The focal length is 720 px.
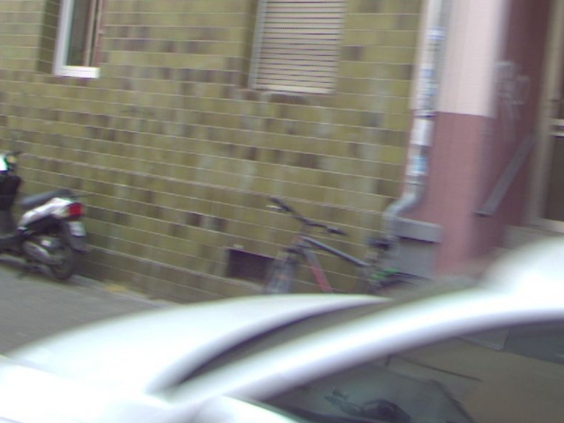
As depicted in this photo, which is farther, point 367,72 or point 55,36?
point 55,36

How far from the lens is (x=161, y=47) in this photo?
6.84m

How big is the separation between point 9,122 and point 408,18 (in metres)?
4.75

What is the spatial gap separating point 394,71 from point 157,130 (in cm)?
247

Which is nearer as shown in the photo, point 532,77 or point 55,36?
point 532,77

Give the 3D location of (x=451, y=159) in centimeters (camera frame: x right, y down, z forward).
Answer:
(125, -37, 527)

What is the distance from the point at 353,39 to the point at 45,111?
370cm

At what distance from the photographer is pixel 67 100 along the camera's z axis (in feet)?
24.7

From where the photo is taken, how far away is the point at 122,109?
280 inches

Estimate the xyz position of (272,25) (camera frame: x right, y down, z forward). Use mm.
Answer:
(-79, -1604, 6413)

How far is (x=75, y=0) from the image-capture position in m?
8.00

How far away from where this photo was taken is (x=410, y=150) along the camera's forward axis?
543cm

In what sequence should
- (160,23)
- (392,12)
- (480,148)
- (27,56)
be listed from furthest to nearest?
(27,56)
(160,23)
(392,12)
(480,148)

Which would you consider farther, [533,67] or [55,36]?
[55,36]

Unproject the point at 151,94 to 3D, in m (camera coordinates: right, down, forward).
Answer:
(-1.23, -1.08, 6.90)

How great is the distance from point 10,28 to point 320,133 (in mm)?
4218

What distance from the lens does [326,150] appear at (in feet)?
19.1

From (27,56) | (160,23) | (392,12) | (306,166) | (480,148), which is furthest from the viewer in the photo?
(27,56)

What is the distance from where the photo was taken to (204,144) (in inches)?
257

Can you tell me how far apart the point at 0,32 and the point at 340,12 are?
13.9 ft

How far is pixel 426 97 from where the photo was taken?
5290 millimetres

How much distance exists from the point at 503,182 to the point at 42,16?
5.13m

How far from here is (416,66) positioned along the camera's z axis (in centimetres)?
542
